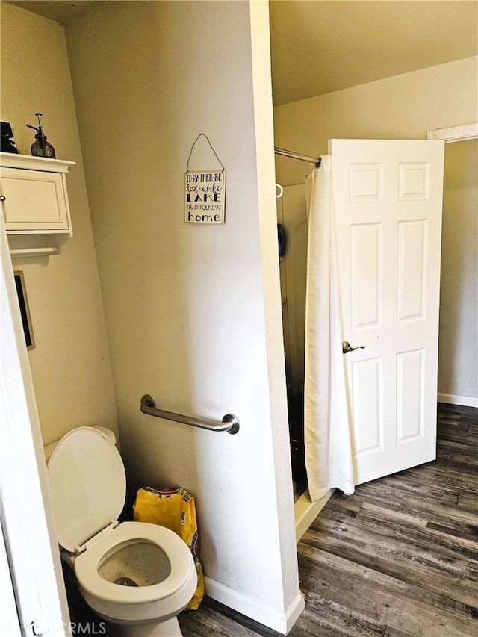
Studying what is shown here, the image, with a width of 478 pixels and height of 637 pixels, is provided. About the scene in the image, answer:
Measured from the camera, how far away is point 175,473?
5.56ft

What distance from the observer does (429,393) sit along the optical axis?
2486 millimetres

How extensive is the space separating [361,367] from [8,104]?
80.9 inches

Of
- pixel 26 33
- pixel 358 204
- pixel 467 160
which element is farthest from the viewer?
pixel 467 160

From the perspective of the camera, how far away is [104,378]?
1.79 m

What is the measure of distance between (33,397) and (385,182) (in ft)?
6.85

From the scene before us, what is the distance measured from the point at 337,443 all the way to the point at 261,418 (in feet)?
3.43

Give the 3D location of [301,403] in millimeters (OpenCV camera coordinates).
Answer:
(388, 530, 2443)

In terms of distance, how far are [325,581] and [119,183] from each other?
76.1 inches

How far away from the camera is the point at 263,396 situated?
1.38m

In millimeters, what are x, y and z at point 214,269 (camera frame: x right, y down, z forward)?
(-87, -173, 1400)

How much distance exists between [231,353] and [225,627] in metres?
1.13

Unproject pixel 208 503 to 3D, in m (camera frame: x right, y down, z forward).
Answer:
(-0.13, 0.77, 1.62)

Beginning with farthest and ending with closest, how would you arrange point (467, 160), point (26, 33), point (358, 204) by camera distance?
1. point (467, 160)
2. point (358, 204)
3. point (26, 33)

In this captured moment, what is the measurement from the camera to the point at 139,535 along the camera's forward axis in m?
1.53

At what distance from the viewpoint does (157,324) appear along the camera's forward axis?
160 centimetres

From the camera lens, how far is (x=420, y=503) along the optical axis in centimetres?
219

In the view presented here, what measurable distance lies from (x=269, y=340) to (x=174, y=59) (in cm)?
101

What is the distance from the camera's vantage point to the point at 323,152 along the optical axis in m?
2.92

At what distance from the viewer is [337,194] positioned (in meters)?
2.08

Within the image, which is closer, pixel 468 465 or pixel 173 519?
pixel 173 519

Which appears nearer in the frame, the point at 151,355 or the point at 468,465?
the point at 151,355
